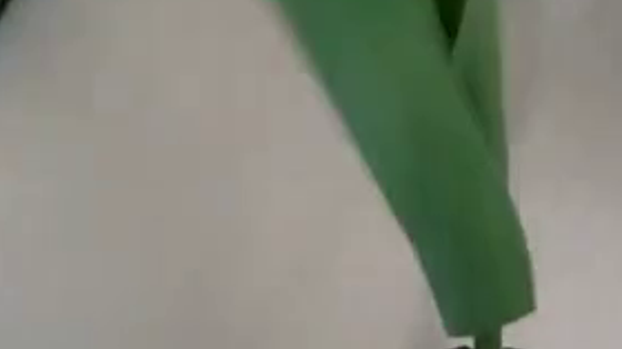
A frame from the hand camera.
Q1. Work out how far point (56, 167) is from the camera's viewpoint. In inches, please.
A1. About 10.5 in.

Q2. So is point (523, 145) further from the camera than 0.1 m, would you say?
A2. Yes.

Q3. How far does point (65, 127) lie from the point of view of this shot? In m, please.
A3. About 0.275 m.

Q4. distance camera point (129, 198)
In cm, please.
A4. About 26.0 cm.

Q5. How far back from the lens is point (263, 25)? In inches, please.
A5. About 11.4 in.

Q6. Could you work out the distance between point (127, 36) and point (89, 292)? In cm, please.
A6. About 10.1 cm.

